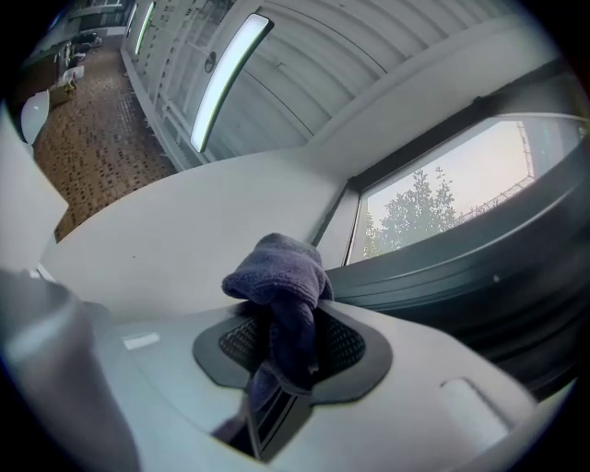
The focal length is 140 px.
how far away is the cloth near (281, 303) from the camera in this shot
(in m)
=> 0.078 m
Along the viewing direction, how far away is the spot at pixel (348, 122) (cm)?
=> 65.0 cm
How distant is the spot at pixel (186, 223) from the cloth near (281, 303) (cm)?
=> 19.0 cm
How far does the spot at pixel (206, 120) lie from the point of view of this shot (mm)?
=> 837 mm
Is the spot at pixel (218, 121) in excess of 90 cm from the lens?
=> yes
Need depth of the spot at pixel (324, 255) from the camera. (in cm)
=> 29.3 cm
